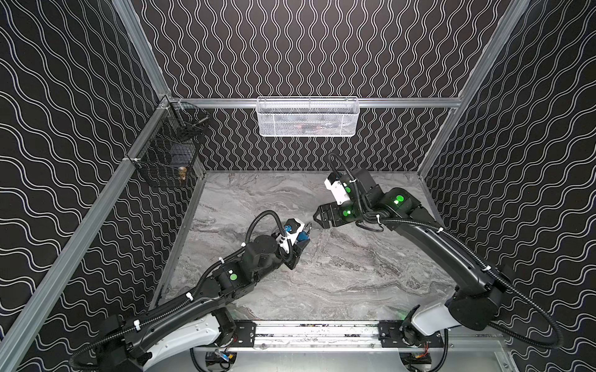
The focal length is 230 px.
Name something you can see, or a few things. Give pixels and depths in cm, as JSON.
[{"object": "white mesh basket", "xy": [341, 121], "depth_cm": 88.3}, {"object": "black wire basket", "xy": [164, 158], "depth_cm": 94.2}, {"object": "aluminium base rail", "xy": [270, 336], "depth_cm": 76.7}]
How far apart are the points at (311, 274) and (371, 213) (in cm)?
48.0
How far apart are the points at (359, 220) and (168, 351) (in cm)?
53.0
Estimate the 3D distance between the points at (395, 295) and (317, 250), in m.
0.328
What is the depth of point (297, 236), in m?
0.616
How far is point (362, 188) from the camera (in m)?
0.514
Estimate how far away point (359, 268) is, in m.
0.901
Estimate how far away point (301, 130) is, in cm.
90.8
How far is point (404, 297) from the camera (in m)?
0.839
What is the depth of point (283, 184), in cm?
117.6
